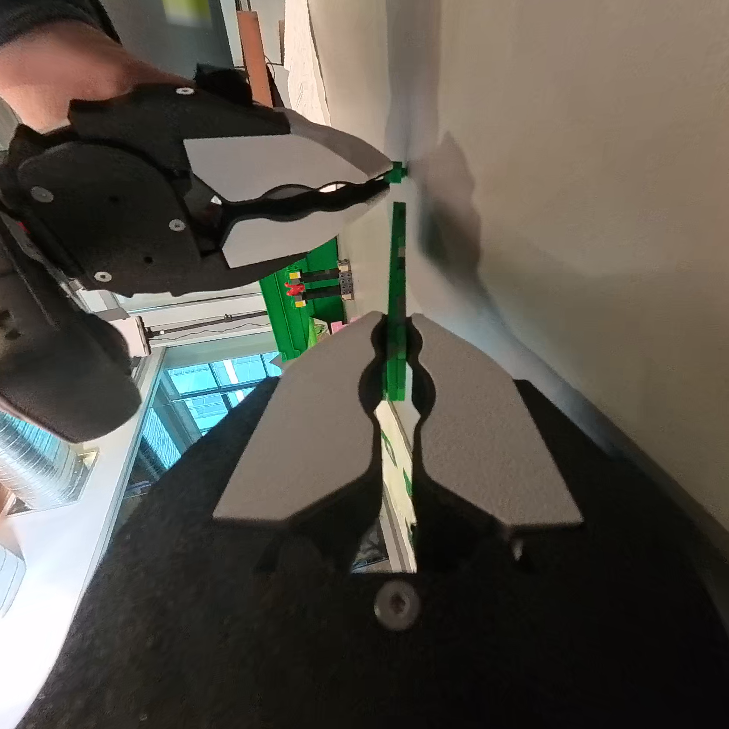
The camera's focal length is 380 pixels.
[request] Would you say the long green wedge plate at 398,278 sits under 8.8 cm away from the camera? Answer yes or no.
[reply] no
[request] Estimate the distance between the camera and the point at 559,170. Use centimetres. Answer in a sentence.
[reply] The estimated depth of the point at 559,170 from the camera is 8.3 cm.
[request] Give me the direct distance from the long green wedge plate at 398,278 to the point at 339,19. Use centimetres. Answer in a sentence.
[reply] The distance of the long green wedge plate at 398,278 from the point at 339,19 is about 27.6 cm.
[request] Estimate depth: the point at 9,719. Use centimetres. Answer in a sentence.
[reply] The point at 9,719 appears at a camera distance of 225.2 cm.
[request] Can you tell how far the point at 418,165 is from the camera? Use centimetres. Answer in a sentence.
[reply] Along the camera's viewing axis, the point at 418,165 is 17.3 cm out.
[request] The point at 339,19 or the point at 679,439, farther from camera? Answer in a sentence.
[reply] In terms of distance to the camera, between the point at 339,19 and the point at 679,439 the larger belongs to the point at 339,19.
